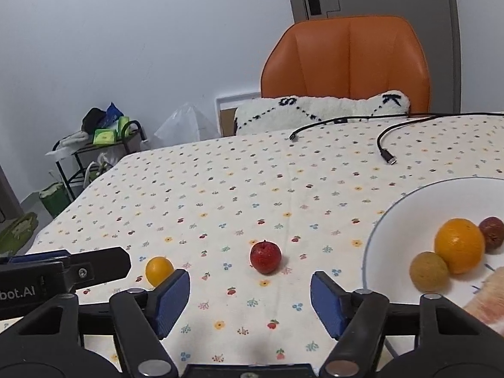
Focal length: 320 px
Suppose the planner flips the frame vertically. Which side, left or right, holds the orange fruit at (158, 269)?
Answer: left
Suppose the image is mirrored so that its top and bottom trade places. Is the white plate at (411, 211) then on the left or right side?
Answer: right
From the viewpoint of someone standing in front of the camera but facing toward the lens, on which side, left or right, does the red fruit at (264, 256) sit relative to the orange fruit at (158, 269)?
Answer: left
